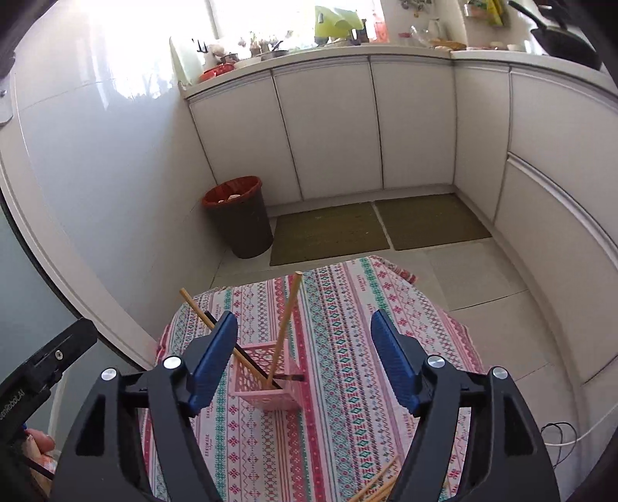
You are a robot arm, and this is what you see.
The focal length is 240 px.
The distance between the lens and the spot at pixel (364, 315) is 41.5 cm.
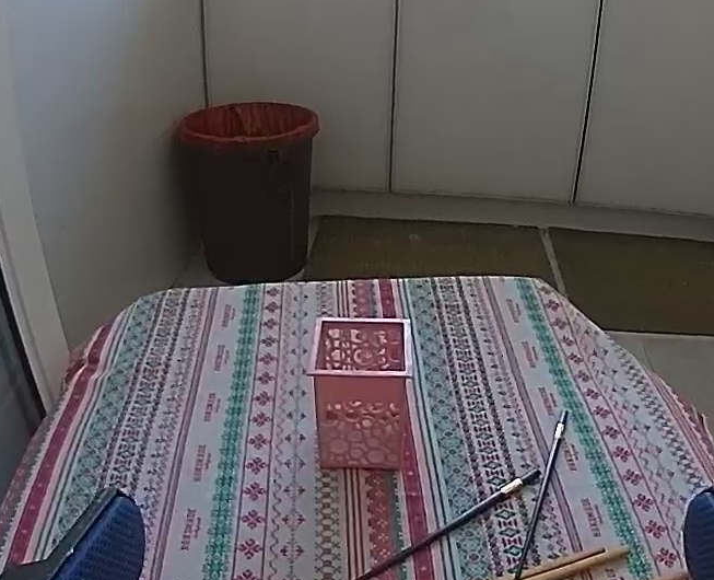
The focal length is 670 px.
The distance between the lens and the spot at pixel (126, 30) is 96.7 cm.
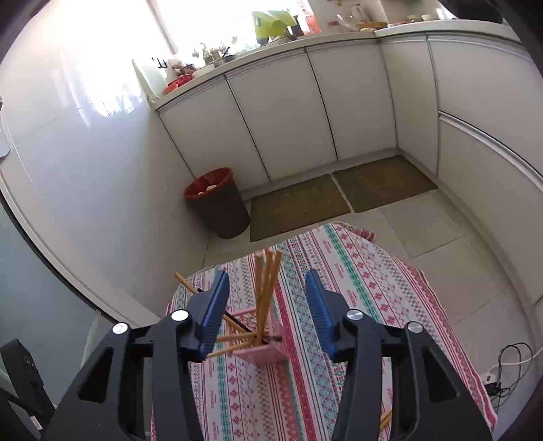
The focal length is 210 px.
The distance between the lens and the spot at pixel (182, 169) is 104.0 cm.
